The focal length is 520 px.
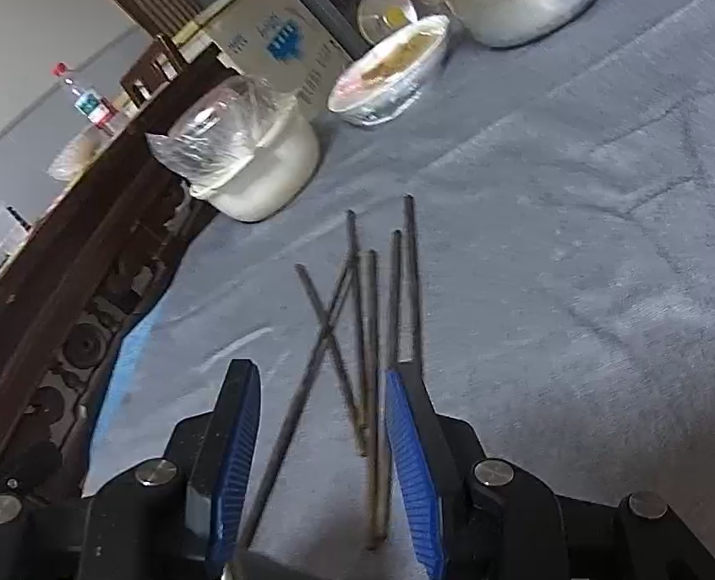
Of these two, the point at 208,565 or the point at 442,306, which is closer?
the point at 208,565

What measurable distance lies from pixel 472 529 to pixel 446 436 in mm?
22

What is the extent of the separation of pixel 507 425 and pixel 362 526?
0.303 feet

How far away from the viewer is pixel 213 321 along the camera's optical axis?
1.776 ft

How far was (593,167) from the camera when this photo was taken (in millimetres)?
313

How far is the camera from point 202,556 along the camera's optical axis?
71 mm

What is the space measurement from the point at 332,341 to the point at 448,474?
0.303m

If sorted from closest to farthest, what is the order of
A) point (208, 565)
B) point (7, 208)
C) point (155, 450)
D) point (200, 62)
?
1. point (208, 565)
2. point (155, 450)
3. point (7, 208)
4. point (200, 62)

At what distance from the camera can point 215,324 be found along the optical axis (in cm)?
53.1

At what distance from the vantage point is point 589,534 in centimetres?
7.1

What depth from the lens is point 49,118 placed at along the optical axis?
1717mm

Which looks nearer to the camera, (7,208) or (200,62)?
(7,208)

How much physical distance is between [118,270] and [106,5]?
2252 mm

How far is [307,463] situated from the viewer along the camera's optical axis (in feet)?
1.034

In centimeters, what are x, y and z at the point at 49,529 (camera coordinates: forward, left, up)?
(7.0, 5.1, -4.2)

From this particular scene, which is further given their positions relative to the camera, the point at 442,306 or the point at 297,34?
the point at 297,34

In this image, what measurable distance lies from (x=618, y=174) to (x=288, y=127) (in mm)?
404

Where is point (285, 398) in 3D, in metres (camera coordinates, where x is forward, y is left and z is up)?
(0.376, 0.052, -0.080)

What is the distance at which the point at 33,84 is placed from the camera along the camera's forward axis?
1.688 m

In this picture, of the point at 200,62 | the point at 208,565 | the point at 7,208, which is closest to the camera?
the point at 208,565

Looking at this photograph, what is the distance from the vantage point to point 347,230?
0.478 metres

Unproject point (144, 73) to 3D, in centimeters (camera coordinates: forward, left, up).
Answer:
(148.7, 69.0, 69.9)

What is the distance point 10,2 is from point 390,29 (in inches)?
74.57
